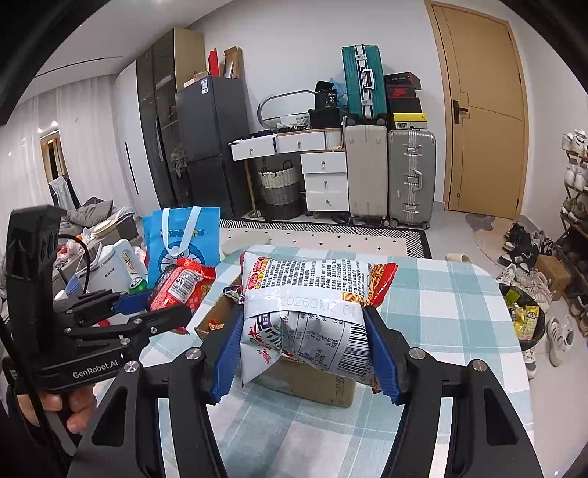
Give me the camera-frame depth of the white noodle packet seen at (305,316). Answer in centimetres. 9.7
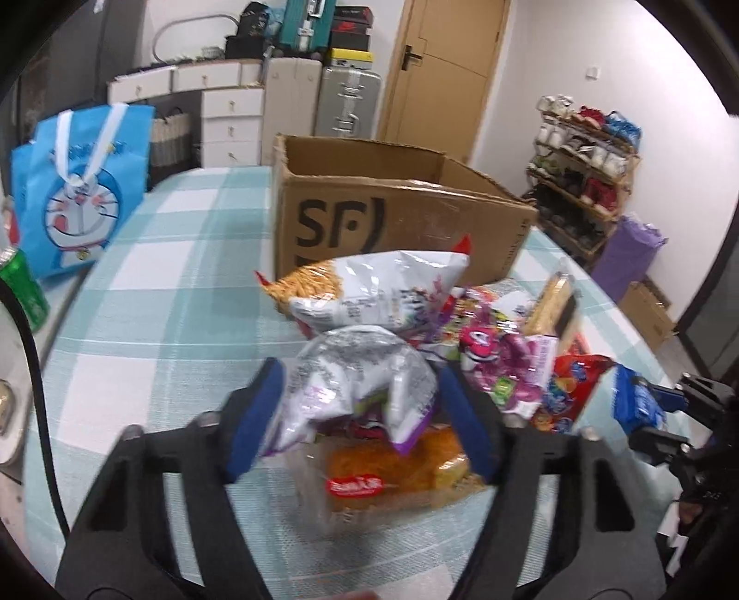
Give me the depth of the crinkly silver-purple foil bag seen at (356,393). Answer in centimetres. 10.3
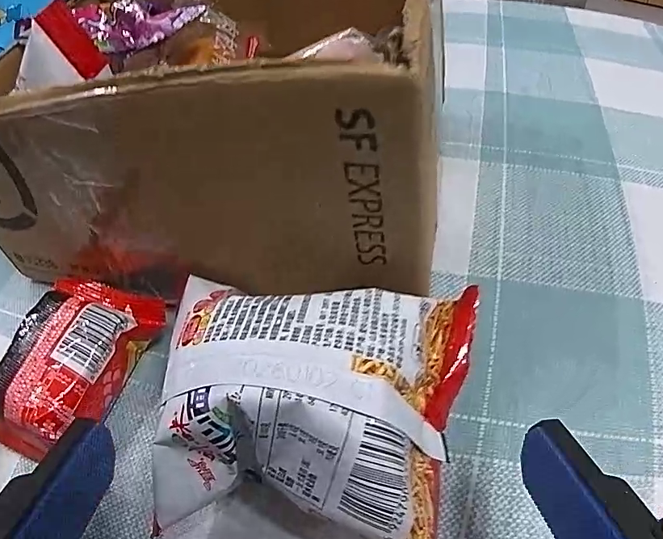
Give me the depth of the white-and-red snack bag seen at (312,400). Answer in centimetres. 10.9
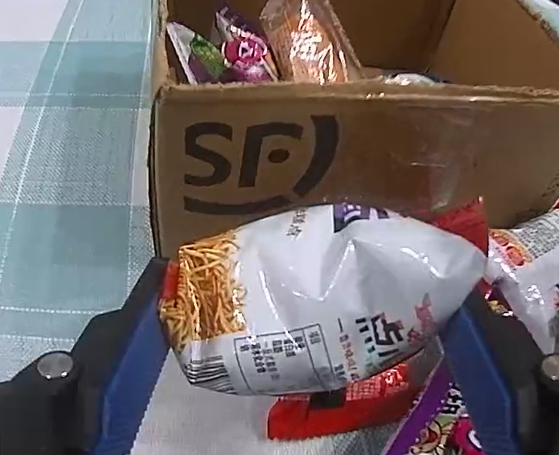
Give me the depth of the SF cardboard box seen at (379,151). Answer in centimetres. 18.8
